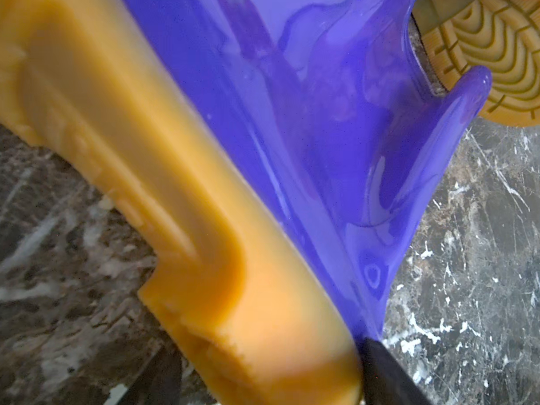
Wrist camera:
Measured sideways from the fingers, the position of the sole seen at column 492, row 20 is 17.7 centimeters right.
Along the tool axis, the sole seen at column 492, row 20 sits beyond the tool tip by 20.3 centimeters.
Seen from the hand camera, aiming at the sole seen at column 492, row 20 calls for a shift up.
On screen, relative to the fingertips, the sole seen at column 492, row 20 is higher.
